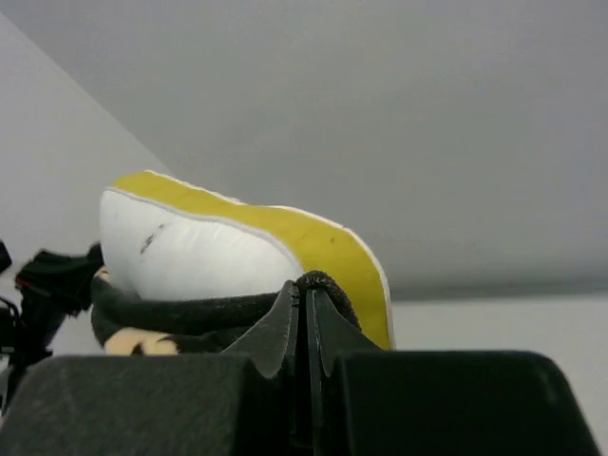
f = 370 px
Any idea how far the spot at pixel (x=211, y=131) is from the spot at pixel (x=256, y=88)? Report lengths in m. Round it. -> 0.18 metres
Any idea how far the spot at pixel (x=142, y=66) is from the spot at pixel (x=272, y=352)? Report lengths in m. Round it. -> 0.84 metres
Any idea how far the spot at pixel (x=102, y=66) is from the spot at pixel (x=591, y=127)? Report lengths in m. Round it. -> 0.91 metres
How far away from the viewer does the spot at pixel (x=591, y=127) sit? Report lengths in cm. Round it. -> 49 centimetres
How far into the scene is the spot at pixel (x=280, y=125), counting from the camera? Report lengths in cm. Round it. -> 73 centimetres
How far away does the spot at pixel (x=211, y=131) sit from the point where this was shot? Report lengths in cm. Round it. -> 82 centimetres
